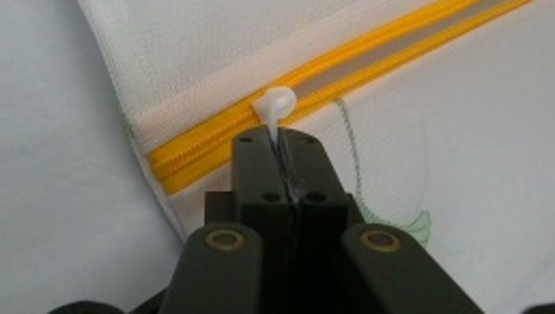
Could you estimate how far the point at (302, 65) is from the camera?
Answer:
approx. 14.9 cm
Could you estimate how far the point at (310, 222) is from the camera?
Answer:
approx. 8.3 cm
Could you estimate how far the point at (543, 104) is from the camera?
Answer:
approx. 20.7 cm
Could you estimate how far the point at (57, 13) is from the camera?
Answer:
approx. 11.7 cm
